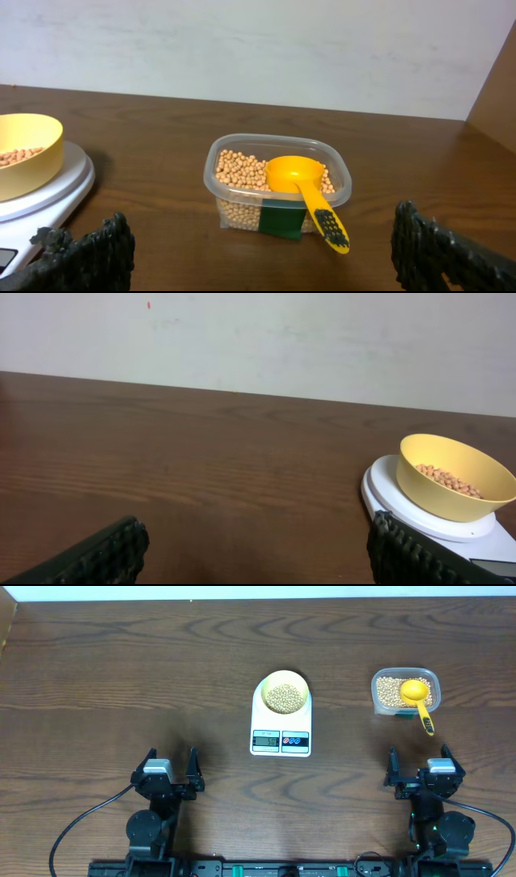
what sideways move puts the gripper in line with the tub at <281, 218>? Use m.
Right: 0.03 meters.

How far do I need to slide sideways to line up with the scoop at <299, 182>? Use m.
Right: 0.04 meters.

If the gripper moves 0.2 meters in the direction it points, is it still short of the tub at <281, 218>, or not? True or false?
False.

